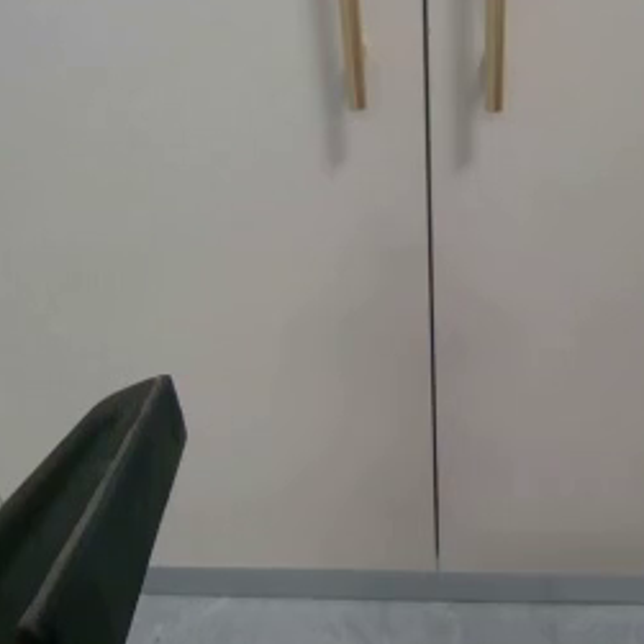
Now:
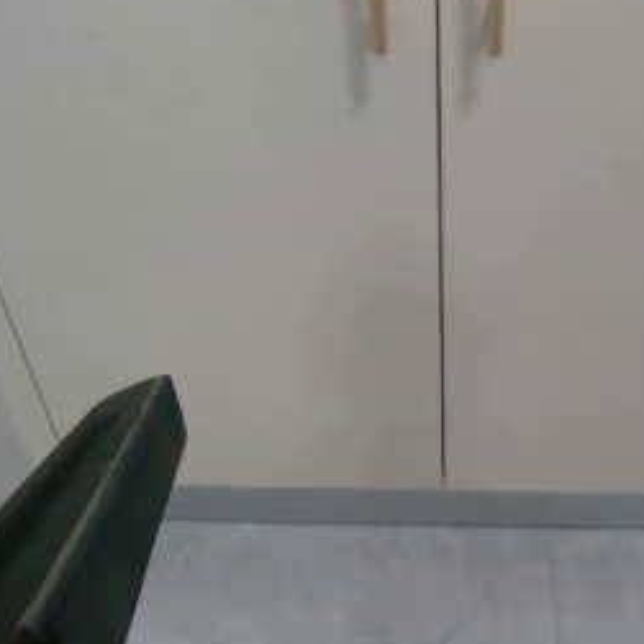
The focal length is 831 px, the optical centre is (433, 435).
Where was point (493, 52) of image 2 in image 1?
[492, 107]
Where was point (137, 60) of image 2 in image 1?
[74, 114]
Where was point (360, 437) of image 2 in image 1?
[344, 517]
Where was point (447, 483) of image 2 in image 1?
[440, 564]
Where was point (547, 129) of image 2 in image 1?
[555, 191]
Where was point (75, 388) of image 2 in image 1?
[24, 467]
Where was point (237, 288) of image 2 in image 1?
[200, 363]
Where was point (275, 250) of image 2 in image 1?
[243, 322]
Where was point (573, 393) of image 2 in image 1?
[582, 473]
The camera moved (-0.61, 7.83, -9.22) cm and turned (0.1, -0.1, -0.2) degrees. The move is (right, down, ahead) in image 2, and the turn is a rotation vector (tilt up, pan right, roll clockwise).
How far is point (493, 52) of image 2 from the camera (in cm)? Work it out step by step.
Match in image 1: (492, 107)
Lens distortion: small
Without the rotation = (492, 107) rotated by (-0.1, 0.1, 0.2) degrees = (495, 109)
Parallax in y = 109 - 52 = 57 px
Pixels from centre = 109 - 435 = -326 px
Depth = (focal length * move down - pixels from centre * move ahead) / parallax = (831 * 7.83 - (-326) * (-9.22)) / 57 = (6506.73 - 3005.72) / 57 = 3501.01 / 57 = 61.4 cm
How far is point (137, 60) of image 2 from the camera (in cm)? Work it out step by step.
Match in image 1: (74, 114)
Lens distortion: small
Without the rotation = (74, 114) rotated by (-0.1, 0.1, 0.2) degrees = (77, 115)
Parallax in x = 77 - 137 = -60 px
Pixels from centre = 77 - 433 = -356 px
Depth = (focal length * move right - pixels from centre * move ahead) / parallax = (831 * (-0.61) - (-356) * (-9.22)) / (-60) = (-506.91 - 3282.32) / (-60) = -3789.23 / (-60) = 63.2 cm
